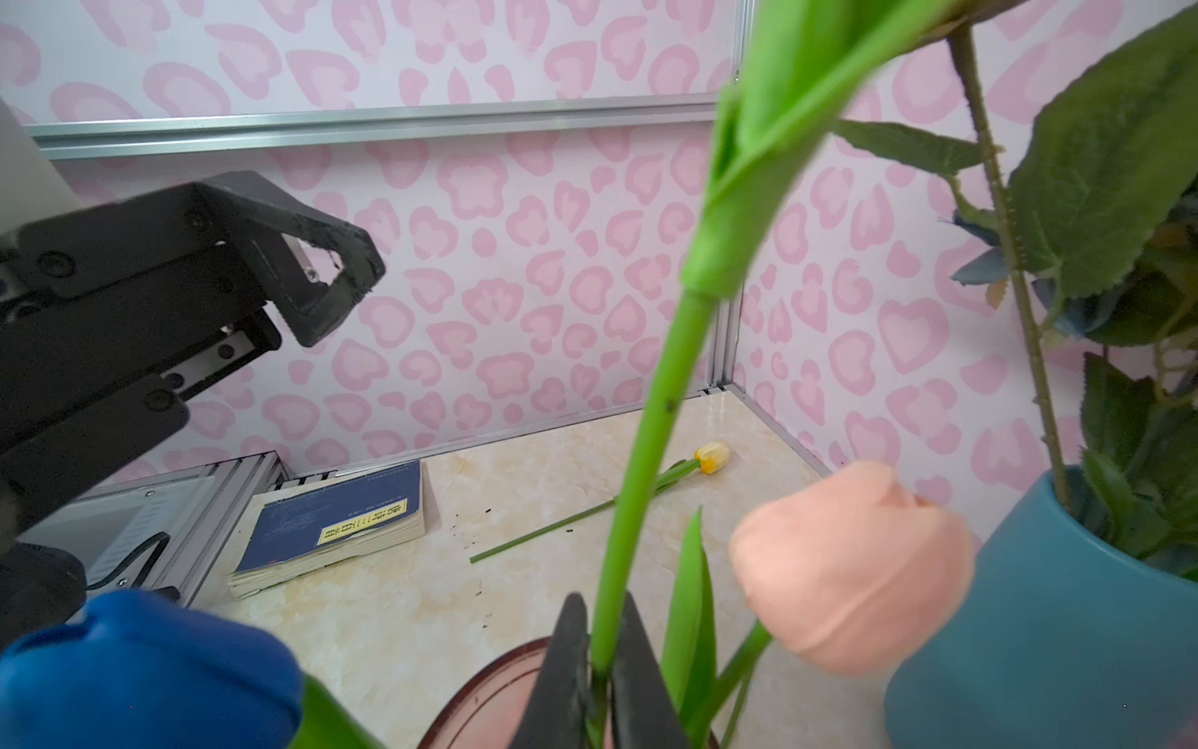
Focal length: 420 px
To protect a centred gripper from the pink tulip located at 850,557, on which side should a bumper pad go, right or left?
Right
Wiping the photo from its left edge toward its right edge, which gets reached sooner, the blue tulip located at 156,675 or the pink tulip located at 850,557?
The blue tulip
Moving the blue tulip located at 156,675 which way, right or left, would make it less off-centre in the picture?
Right
